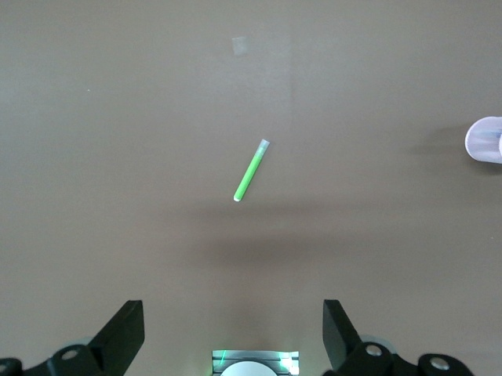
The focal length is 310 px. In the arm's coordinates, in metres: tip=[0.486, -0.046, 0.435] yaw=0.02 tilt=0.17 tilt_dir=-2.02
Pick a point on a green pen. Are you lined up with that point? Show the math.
Green pen: at (251, 170)
Going straight down, the gripper lands at: (265, 169)
Offset right in the picture ≈ -0.028 m
Offset up in the picture ≈ 0.000 m
Picture right, in the arm's axes = (cos(yaw), sin(yaw)) = (cos(0.02), sin(0.02)) = (1.000, 0.020)
Picture up, in the arm's axes = (-sin(yaw), cos(yaw)) = (-0.020, 1.000)
Move = offset right × picture right + offset up × picture up = -0.028 × (1.000, 0.020) + 0.000 × (-0.020, 1.000) = (-0.028, -0.001) m
Target = tip + move = (0.486, -0.046) + (-0.028, -0.001) = (0.458, -0.047) m
Distance to move = √((-0.028)² + (-0.001)²) = 0.028 m
Lined up (within 0.02 m)? 0.028 ≥ 0.02, so no
